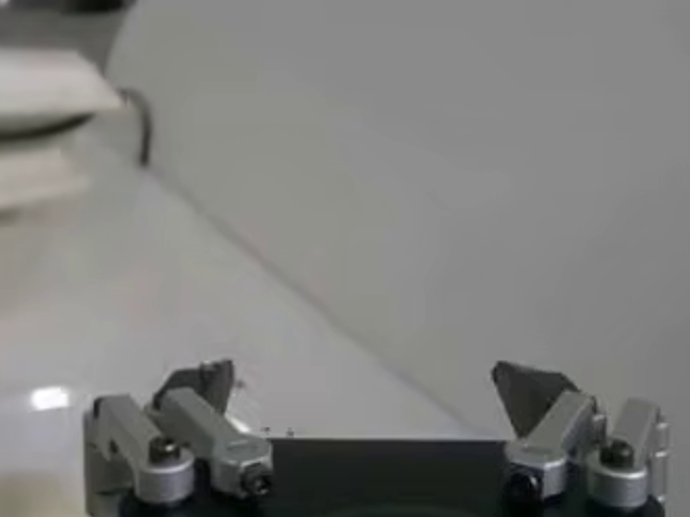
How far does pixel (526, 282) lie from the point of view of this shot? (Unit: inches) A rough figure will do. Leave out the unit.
21
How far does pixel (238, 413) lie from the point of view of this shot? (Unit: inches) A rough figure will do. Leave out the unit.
18
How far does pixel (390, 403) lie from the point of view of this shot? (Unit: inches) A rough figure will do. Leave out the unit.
22
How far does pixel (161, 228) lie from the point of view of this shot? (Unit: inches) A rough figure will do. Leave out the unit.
22
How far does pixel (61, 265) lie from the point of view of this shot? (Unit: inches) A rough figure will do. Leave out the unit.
19
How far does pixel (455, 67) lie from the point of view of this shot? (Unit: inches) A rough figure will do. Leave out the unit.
21
